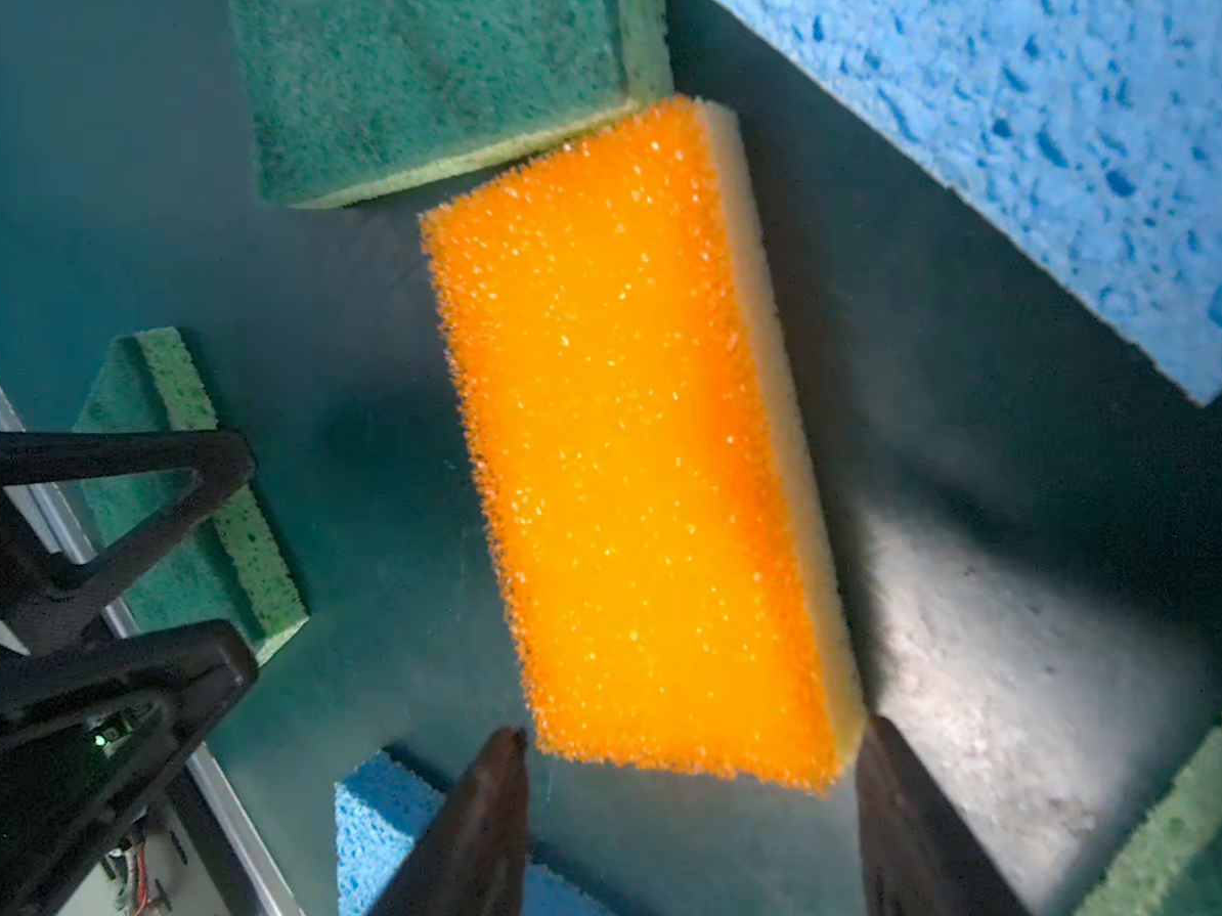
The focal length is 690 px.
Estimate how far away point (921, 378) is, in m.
0.118
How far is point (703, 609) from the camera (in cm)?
12.1
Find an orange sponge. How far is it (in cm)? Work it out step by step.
Pixel: (601, 269)
Opposite edges: (572, 145), (709, 772)
Apparent size = √((709 - 572)² + (772 - 145)²) = 642 px
Physical size ≈ 10.8 cm
Depth = focal length × physical size / apparent size = 690 × 10.8 / 642 = 11.6 cm
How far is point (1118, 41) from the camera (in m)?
0.087
